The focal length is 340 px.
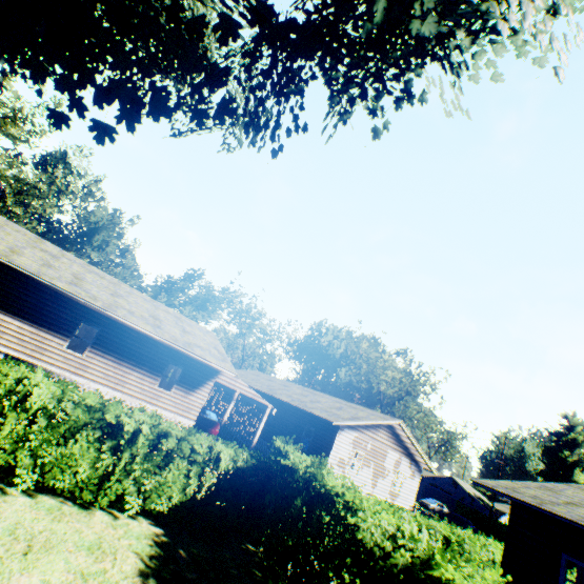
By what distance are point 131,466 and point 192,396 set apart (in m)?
11.8

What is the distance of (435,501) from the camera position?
162ft

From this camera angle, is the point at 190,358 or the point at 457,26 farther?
the point at 190,358

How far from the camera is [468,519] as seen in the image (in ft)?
142

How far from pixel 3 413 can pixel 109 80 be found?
12.3m

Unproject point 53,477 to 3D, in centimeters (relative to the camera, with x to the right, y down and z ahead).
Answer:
(-530, 408, 735)

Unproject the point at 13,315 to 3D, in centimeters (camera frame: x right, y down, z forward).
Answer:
(-1282, 105, 1493)

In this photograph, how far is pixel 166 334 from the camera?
60.6 ft

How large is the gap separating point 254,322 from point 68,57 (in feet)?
190

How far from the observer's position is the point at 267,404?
22.7 meters

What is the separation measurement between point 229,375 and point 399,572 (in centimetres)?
1693

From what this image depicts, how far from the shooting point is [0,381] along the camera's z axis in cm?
683

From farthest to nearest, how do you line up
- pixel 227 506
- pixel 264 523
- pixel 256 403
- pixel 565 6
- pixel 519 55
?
pixel 256 403
pixel 227 506
pixel 264 523
pixel 519 55
pixel 565 6

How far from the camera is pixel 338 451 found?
74.5ft

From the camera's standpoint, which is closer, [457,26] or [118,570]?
[118,570]

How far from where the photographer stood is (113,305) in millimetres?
17085

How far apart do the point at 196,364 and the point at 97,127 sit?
47.1ft

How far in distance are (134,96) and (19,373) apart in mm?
7084

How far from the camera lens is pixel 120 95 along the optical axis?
26.6ft

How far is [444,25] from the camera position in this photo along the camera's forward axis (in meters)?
7.88

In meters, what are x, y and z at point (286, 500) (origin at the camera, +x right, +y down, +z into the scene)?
(-0.18, 5.72, 9.46)

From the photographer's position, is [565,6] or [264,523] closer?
[565,6]

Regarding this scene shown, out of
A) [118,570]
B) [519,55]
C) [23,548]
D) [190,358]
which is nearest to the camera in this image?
[23,548]
